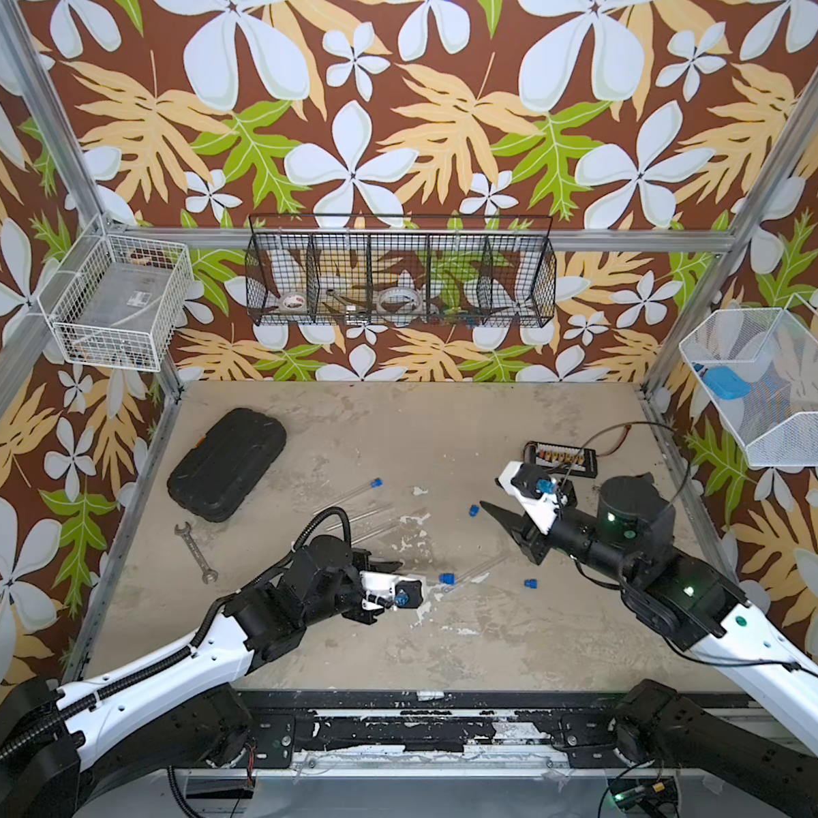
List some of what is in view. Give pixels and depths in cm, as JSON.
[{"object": "metal wrench", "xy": [209, 576], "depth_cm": 92.0}, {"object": "black wire basket", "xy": [450, 271], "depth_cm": 99.8}, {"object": "black tool case", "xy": [228, 464], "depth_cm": 100.5}, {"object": "blue item in basket", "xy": [728, 385], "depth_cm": 86.8}, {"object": "white mesh basket", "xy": [758, 367], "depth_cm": 89.9}, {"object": "white wire basket", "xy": [119, 303], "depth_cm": 87.3}]
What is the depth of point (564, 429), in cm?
114.7
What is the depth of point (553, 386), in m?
1.239
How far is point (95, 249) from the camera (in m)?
0.883
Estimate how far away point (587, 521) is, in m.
0.584
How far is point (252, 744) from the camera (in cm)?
74.3
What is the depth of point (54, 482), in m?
0.834
